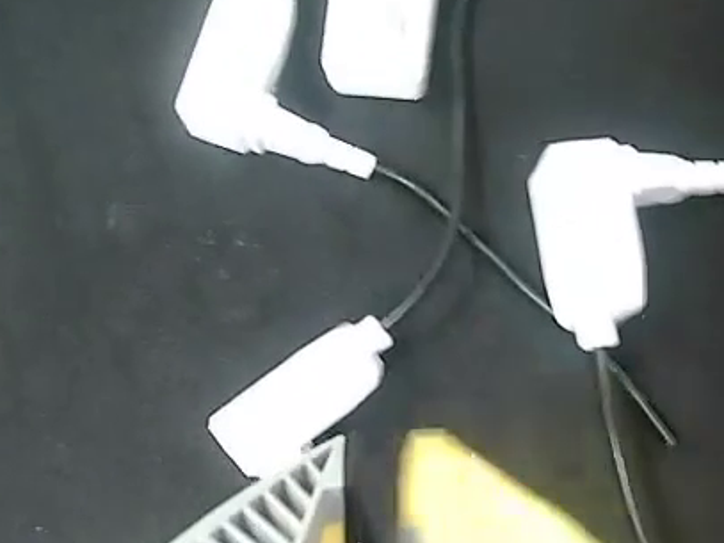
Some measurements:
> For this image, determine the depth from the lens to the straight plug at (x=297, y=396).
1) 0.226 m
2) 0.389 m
1) 0.226 m
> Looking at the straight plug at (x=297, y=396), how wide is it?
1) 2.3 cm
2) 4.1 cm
1) 2.3 cm
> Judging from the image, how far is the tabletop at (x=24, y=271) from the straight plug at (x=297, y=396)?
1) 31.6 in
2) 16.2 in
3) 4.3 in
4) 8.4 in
3) 4.3 in
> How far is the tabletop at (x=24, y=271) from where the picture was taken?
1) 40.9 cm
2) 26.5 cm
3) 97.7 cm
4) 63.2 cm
2) 26.5 cm
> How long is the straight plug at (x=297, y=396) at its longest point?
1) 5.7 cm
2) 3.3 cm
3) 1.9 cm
1) 5.7 cm
